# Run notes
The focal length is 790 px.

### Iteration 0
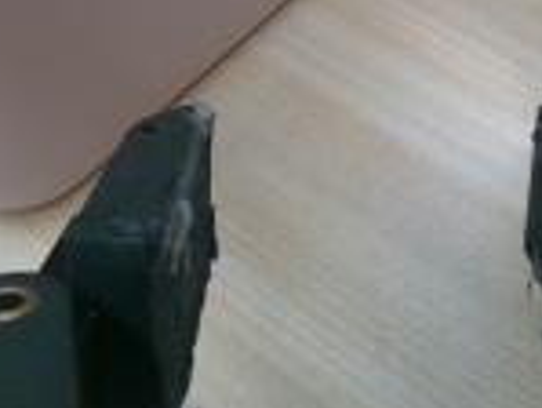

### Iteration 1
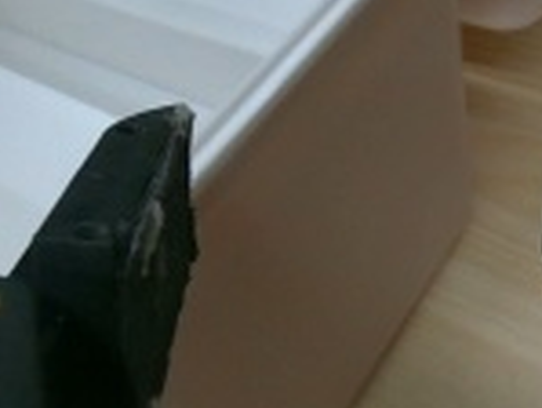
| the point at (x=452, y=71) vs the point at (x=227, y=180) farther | point at (x=452, y=71) |
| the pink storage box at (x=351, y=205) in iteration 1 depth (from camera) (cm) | 19.4 |
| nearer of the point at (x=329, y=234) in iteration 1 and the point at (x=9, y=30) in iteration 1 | point at (x=329, y=234) in iteration 1 |
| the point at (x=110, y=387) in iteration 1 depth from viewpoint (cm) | 7.7 |
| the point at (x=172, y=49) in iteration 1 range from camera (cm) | 18.5 |
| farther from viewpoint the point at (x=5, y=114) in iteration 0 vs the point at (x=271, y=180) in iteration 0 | point at (x=271, y=180) in iteration 0 |
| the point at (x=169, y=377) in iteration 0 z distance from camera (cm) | 7.9 |
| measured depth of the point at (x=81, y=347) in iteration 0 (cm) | 7.3 |
